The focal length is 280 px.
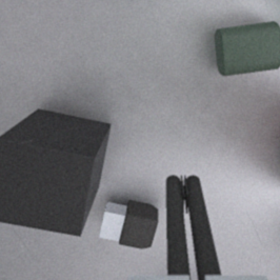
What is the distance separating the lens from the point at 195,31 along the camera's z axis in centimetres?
16.5

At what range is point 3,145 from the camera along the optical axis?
15.1 centimetres

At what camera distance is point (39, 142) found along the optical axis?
0.504 feet

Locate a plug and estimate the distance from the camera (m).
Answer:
(250, 47), 0.147 m

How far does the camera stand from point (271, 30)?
143 mm

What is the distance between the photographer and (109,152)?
0.204 meters

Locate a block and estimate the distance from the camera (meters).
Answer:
(49, 171), 0.155 meters
